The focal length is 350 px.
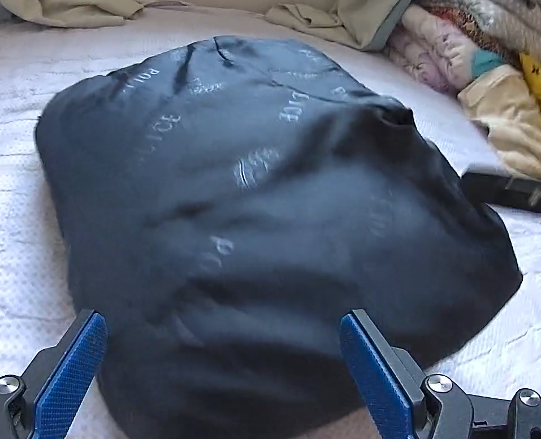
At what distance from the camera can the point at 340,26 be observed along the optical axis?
0.907m

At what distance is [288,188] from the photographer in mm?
156

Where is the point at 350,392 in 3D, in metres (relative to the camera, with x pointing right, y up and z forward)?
(0.034, -0.068, 0.124)

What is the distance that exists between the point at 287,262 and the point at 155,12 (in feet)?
2.864

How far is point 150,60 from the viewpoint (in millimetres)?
255

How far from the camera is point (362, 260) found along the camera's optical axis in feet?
0.467

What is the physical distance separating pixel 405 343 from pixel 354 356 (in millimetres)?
46

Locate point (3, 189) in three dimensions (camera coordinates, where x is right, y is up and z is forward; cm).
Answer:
(-24.4, 2.9, 25.2)

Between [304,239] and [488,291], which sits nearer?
[304,239]

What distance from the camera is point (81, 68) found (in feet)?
1.485

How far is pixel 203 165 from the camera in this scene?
160mm

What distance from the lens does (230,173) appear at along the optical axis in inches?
6.21

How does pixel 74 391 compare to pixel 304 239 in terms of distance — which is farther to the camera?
pixel 304 239

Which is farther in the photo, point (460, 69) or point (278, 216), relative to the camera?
point (460, 69)

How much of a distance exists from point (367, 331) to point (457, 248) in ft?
0.304

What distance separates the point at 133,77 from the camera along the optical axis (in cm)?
23.1

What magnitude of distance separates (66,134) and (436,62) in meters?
0.866
